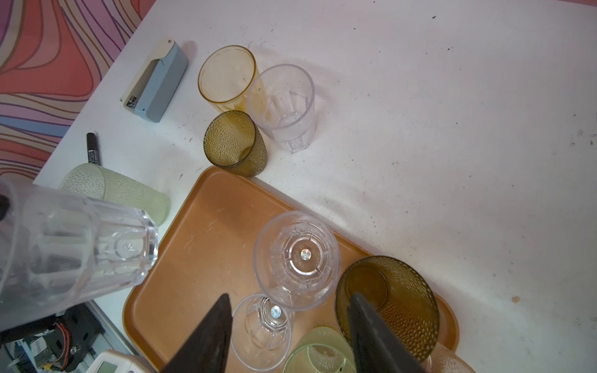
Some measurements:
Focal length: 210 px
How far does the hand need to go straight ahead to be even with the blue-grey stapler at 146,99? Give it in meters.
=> The gripper's remaining advance to be level with the blue-grey stapler at 146,99 is 0.343 m.
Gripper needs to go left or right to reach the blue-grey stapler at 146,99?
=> To line up with the blue-grey stapler at 146,99, the gripper must shift left.
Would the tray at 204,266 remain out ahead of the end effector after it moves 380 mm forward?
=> No
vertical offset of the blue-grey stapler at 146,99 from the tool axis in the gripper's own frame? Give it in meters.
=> In the tool frame, the vertical correction needed to align with the blue-grey stapler at 146,99 is 0.050 m up.
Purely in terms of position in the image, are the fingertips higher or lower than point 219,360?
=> The fingertips are higher in the image.
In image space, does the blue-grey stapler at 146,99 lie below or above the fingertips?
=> The blue-grey stapler at 146,99 appears above the fingertips in the photo.
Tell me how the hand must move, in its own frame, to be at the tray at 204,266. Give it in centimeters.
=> In the end effector's own frame, reaching the tray at 204,266 takes a move of 11.8 cm to the left, 15.1 cm down and 16.6 cm forward.
